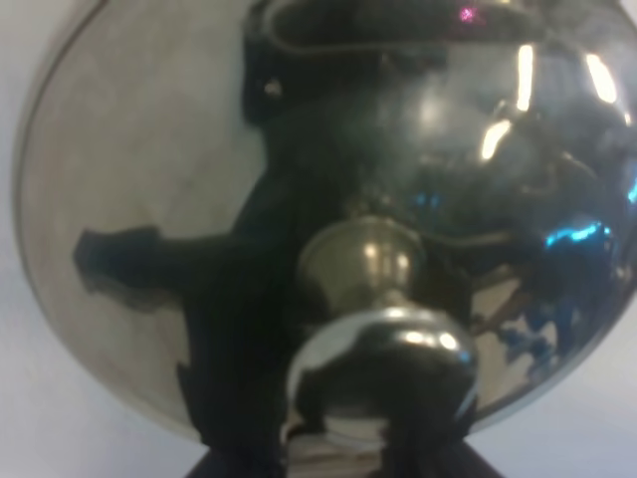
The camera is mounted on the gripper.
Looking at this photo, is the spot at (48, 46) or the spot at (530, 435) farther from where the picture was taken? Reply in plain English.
The spot at (530, 435), I'd say.

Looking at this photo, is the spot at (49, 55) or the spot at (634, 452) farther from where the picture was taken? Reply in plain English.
The spot at (634, 452), I'd say.

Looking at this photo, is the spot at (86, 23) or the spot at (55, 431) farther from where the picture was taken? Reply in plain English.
The spot at (55, 431), I'd say.

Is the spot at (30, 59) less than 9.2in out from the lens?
yes

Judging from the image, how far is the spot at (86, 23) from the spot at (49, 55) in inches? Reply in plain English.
They're about 0.5in apart.

